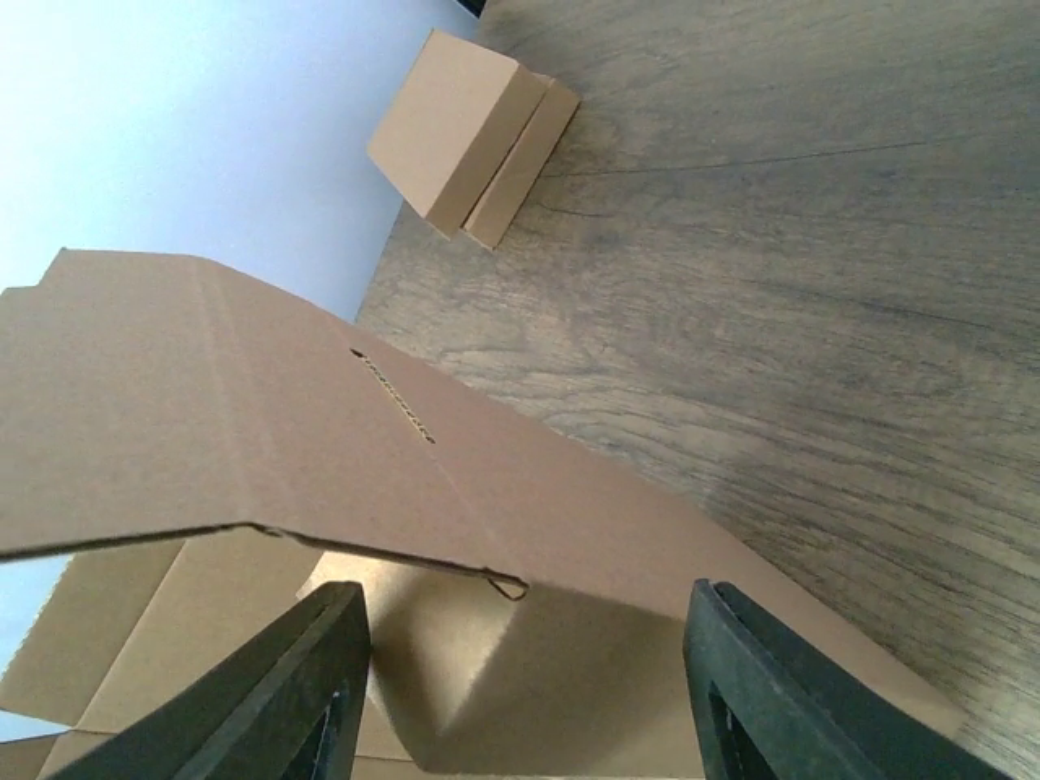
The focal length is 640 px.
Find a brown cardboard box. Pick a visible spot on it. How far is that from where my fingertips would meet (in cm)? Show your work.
Where the fingertips would meet: at (527, 618), depth ≈ 9.5 cm
Brown cardboard box: at (467, 98), depth ≈ 49.1 cm
Forward = object depth − fingertip depth = 49.1 − 9.5 = 39.6 cm
Right of the fingertips ≈ -4.0 cm
Down from the fingertips ≈ -26.1 cm
Straight-line distance = √(forward² + right² + down²) = √(39.6² + (-4.0)² + (-26.1)²) = 47.6 cm
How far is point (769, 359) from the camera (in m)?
0.305
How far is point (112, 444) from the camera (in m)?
0.070
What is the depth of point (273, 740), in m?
0.062
